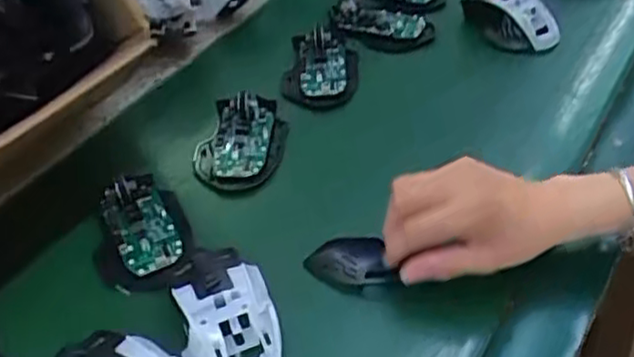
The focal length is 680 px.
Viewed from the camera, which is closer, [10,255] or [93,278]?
[93,278]

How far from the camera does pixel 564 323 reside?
453 mm

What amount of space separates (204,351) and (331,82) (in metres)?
0.334

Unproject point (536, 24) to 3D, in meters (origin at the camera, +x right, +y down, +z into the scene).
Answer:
(0.231, -0.162, 0.713)

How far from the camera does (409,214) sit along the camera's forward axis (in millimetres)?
457

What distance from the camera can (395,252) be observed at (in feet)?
1.536

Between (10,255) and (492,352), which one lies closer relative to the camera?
(492,352)

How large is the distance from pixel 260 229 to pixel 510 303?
231 mm

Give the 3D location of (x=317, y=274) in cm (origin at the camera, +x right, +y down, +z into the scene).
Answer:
(0.0, 6.9, 49.0)

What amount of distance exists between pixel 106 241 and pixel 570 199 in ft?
1.139

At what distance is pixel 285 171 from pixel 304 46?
18.1 centimetres

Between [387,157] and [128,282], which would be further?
[387,157]

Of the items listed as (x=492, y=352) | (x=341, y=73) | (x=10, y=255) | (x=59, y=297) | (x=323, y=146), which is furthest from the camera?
(x=10, y=255)

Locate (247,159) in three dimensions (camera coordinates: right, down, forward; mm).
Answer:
(-61, -16, 596)

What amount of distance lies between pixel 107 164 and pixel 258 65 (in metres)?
0.227

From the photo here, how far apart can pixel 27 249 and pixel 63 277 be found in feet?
1.574

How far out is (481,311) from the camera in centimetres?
46.7

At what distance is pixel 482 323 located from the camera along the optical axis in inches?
18.14

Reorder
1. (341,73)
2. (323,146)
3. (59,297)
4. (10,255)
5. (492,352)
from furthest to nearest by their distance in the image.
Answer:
(10,255)
(341,73)
(323,146)
(59,297)
(492,352)

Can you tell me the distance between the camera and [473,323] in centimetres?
46.1

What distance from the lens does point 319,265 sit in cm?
49.2

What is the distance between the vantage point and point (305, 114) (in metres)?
0.619

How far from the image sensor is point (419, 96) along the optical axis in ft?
2.279
